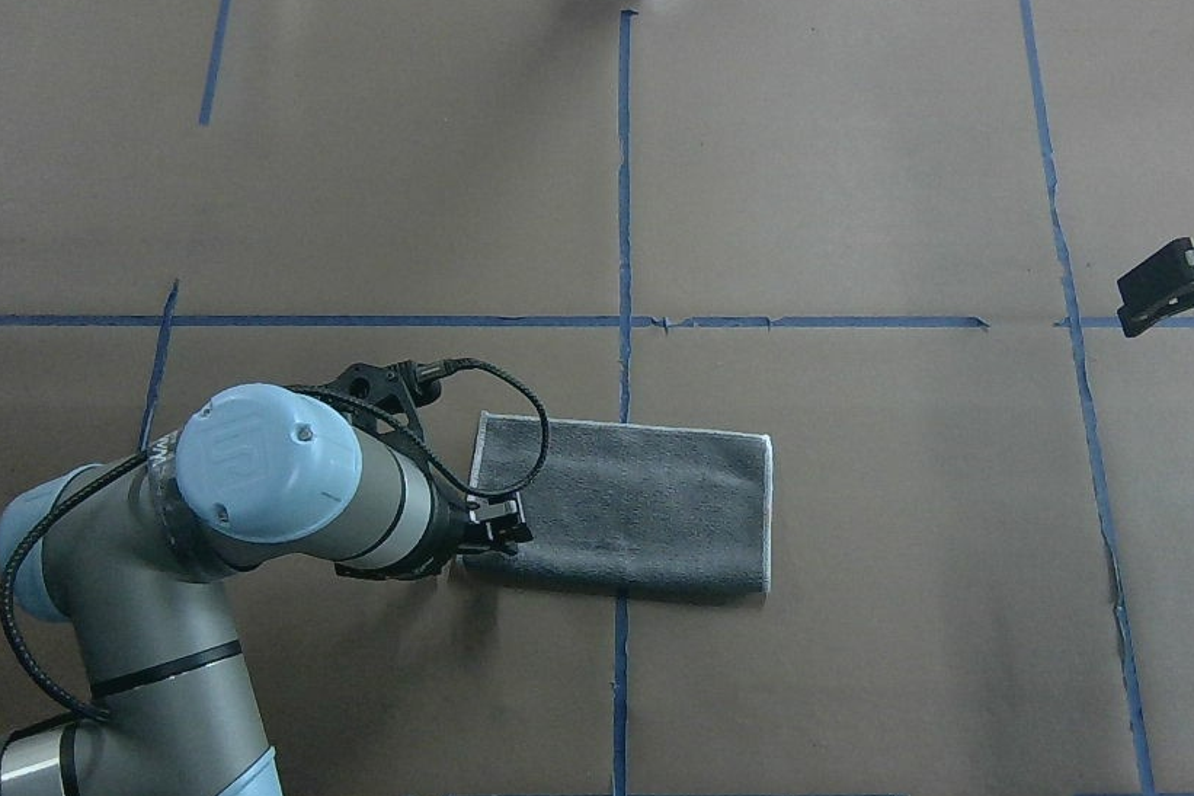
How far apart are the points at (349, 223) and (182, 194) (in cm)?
15.8
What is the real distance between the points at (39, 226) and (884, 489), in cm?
79.5
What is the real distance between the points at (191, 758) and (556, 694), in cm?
31.8
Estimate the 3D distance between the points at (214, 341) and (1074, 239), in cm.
77.7
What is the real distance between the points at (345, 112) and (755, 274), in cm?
42.5
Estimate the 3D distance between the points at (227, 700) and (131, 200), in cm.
59.8
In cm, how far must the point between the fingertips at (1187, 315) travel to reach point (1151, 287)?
10.2
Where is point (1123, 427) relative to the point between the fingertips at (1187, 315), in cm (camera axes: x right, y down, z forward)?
3.4, 7.4, 16.6
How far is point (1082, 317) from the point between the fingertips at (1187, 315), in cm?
20.4
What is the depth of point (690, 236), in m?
0.93
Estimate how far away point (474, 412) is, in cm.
86.3
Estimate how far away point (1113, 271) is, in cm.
92.4
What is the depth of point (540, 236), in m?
0.93
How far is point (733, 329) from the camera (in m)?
0.90
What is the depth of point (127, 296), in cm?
89.9
